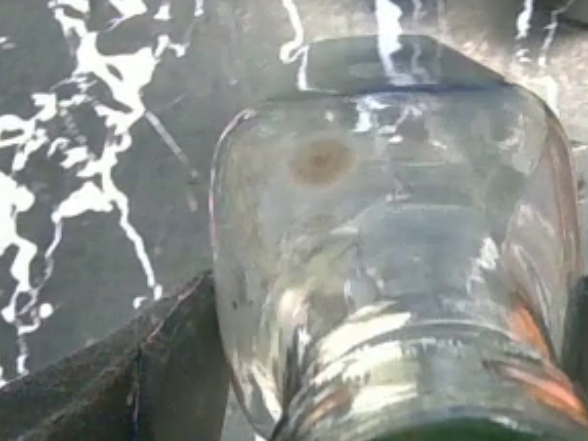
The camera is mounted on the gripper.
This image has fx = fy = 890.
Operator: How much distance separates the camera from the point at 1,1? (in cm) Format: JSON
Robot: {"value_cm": 35.3}
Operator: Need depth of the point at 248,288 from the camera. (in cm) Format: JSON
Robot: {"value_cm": 14.3}
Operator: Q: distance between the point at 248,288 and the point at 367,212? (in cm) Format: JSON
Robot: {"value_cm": 2.2}
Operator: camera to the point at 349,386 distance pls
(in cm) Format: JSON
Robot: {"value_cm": 11.1}
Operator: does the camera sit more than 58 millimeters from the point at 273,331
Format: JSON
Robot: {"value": true}
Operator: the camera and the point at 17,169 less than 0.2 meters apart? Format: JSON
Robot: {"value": false}
